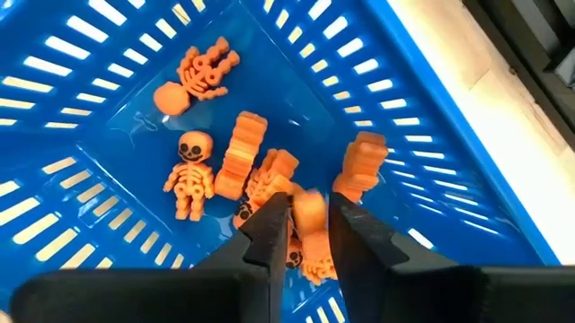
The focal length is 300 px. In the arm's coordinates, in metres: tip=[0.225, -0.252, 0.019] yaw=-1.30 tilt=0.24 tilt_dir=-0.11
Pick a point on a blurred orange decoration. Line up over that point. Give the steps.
Blurred orange decoration: at (312, 208)
Going straight down, the gripper lands at: (313, 207)
Offset right in the image ≈ 0.000 m
Offset up in the image ≈ -0.001 m
Image right, in the arm's axes = (cos(yaw), sin(yaw)) = (cos(-1.30), sin(-1.30)) = (0.267, -0.964)
Image up, in the arm's axes = (-sin(yaw), cos(yaw)) = (0.964, 0.267)
Move = offset right × image right + offset up × image up = 0.000 × (0.267, -0.964) + (-0.001) × (0.964, 0.267) = (-0.001, 0.000) m
New position = tip + move = (0.225, -0.252) + (-0.001, 0.000) = (0.224, -0.252) m
Distance to move = √((-0.001)² + 0.000²) = 0.001 m
Lined up before the move (within 0.02 m)? 0.001 < 0.02, so yes
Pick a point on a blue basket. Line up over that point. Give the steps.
Blue basket: at (431, 108)
Going straight down, the gripper lands at: (313, 207)
Offset right in the image ≈ 0.026 m
Offset up in the image ≈ 0.036 m
Image right, in the arm's axes = (cos(yaw), sin(yaw)) = (cos(-1.30), sin(-1.30)) = (0.267, -0.964)
Image up, in the arm's axes = (-sin(yaw), cos(yaw)) = (0.964, 0.267)
Move = offset right × image right + offset up × image up = 0.026 × (0.267, -0.964) + 0.036 × (0.964, 0.267) = (0.042, -0.015) m
New position = tip + move = (0.225, -0.252) + (0.042, -0.015) = (0.267, -0.267) m
Distance to move = √(0.042² + (-0.015)²) = 0.045 m
Lined up before the move (within 0.02 m)? 0.045 ≥ 0.02, so no
